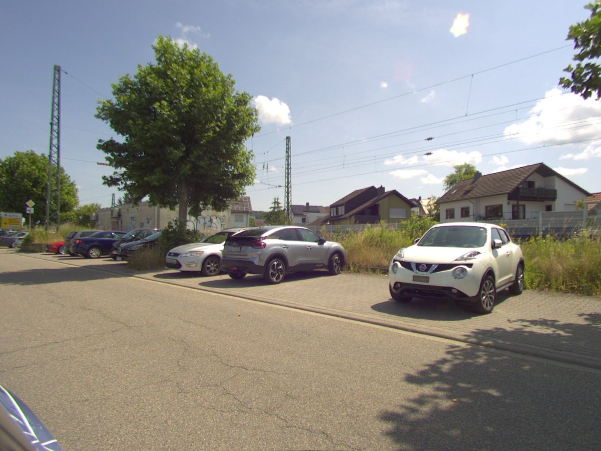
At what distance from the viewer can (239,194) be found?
15504mm

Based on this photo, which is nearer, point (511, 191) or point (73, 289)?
point (73, 289)

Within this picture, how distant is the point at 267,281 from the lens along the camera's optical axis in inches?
385

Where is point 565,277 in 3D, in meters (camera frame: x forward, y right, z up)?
(8.57, 6.23, -1.19)

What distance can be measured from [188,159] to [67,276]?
18.3 ft

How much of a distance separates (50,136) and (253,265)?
2630 cm

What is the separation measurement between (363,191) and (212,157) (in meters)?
41.6

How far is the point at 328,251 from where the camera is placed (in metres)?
11.6

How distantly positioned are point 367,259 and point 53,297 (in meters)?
8.77

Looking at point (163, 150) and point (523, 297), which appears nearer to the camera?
point (523, 297)

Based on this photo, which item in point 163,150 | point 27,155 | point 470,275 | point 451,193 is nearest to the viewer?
point 470,275

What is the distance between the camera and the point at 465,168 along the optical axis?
5951 cm

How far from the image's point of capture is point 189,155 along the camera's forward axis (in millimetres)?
14282

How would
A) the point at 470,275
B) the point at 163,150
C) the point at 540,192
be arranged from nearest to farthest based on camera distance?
1. the point at 470,275
2. the point at 163,150
3. the point at 540,192

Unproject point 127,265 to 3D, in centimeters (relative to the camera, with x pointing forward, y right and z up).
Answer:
(1454, -657, -147)

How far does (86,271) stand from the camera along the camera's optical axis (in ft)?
47.9

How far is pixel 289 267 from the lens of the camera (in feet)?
33.7

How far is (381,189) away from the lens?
48.7 meters

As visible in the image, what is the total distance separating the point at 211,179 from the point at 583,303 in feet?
40.9

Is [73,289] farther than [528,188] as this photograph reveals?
No

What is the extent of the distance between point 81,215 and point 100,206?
221 centimetres

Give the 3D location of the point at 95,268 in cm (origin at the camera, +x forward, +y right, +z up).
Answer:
(1558, -830, -169)

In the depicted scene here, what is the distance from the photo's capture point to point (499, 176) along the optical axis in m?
46.3
